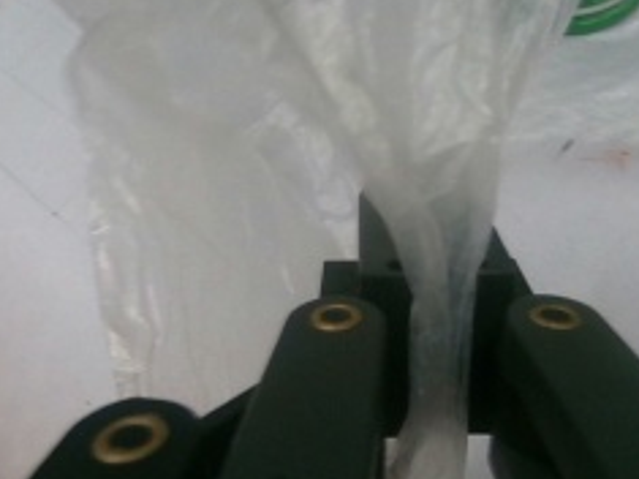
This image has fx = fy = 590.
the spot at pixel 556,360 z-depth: 6.7 cm.
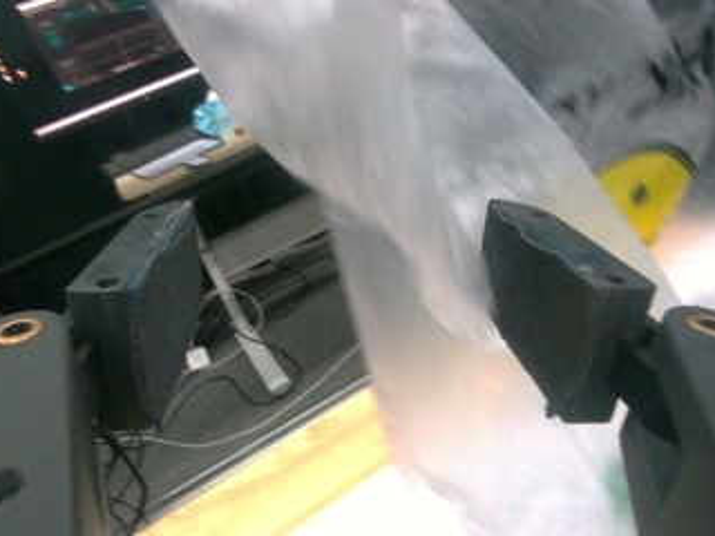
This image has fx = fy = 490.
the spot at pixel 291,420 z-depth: 134.5 cm.
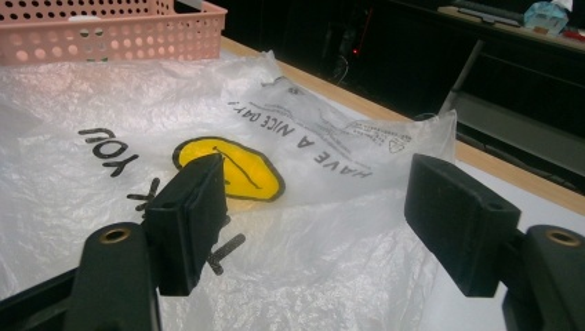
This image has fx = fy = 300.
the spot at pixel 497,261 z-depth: 7.3 cm.
